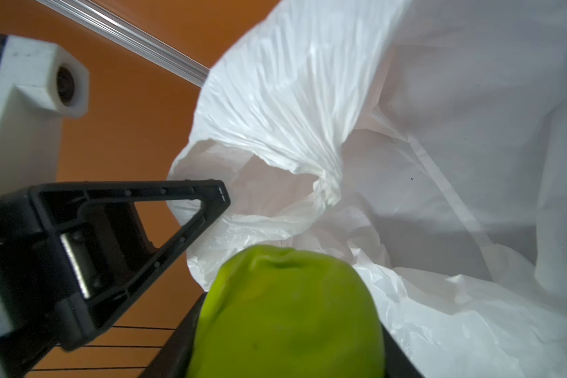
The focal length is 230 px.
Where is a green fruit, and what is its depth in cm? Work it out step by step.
Pixel: (316, 305)
Endpoints: (200, 314), (377, 314)
Size in pixels = 377 - 200 = 177 px
Physical size ≈ 5.3 cm
Depth = focal length * physical size / size in pixels = 230 * 5.3 / 177 = 6.9 cm
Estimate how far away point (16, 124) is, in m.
0.110
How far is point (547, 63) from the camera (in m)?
0.231
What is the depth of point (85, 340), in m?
0.093
